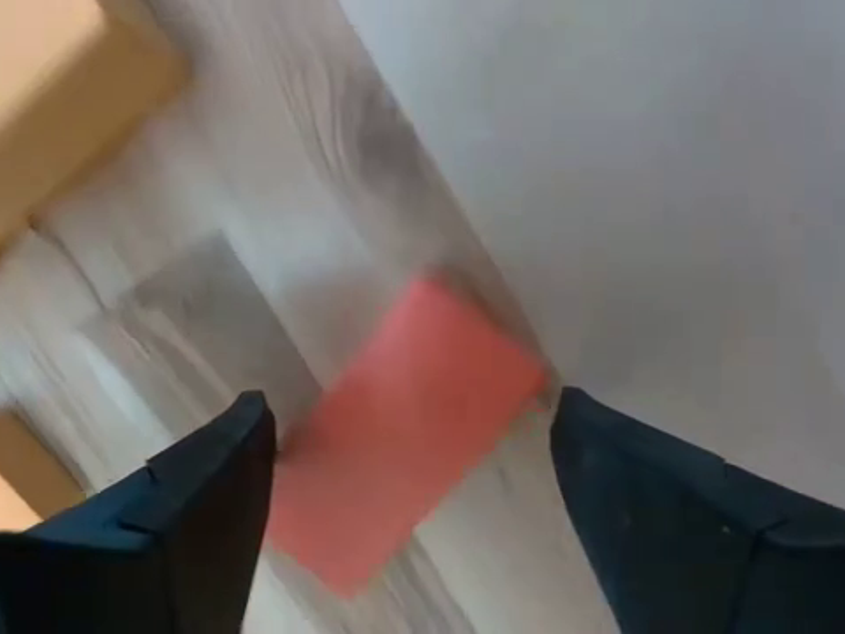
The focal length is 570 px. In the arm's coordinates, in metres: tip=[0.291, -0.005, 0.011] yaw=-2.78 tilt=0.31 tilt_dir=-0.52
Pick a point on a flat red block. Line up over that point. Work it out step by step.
Flat red block: pixel (396, 432)
Going straight down, the gripper lands at: (411, 421)
Offset right in the image: about -0.003 m
Offset up in the image: about -0.001 m
Image right, in the arm's axes = (cos(yaw), sin(yaw)) = (cos(-2.78), sin(-2.78)) = (-0.935, -0.354)
Image up, in the arm's axes = (-sin(yaw), cos(yaw)) = (0.354, -0.935)
Move = offset right * image right + offset up * image up = -0.003 * (-0.935, -0.354) + (-0.001) * (0.354, -0.935) = (0.002, 0.002) m
Goal = tip + move = (0.291, -0.005) + (0.002, 0.002) = (0.293, -0.003) m
Length of the move = sqrt(0.002^2 + 0.002^2) = 0.003 m
Lined up to begin with (within 0.02 m)? 0.003 < 0.02, so yes
